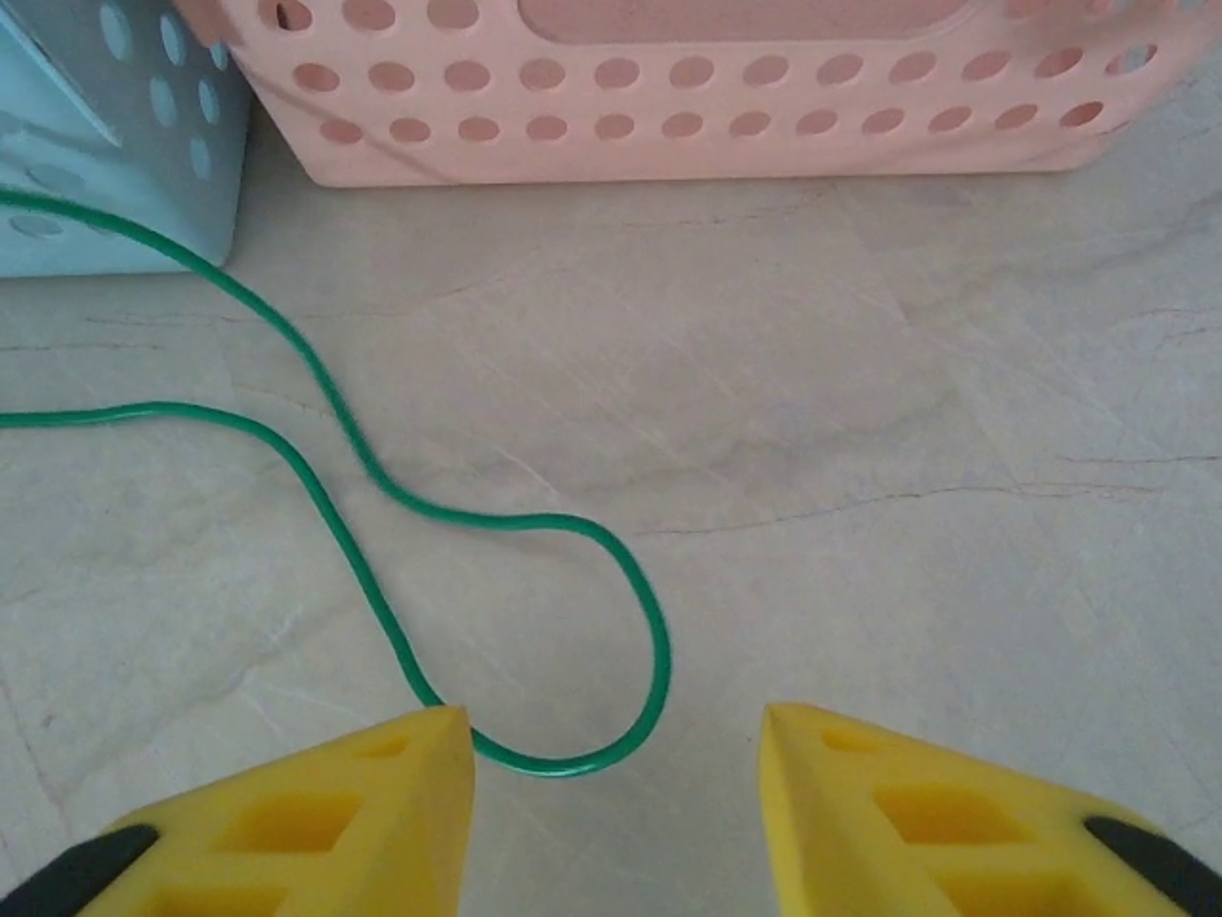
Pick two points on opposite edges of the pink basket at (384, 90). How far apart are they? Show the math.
Physical size ≈ 18.6 cm
Edges: (258, 92), (1163, 92)
Apparent size = 1163 − 258 = 905 px
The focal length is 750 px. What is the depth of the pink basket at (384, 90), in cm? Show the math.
Distance = focal length × physical size / apparent size = 750 × 18.6 / 905 = 15.4 cm
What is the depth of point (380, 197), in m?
0.182
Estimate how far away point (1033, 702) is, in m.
0.148
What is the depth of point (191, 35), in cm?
14.9
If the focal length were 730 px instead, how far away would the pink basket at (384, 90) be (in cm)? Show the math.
Distance = focal length × physical size / apparent size = 730 × 18.6 / 905 = 15.0 cm
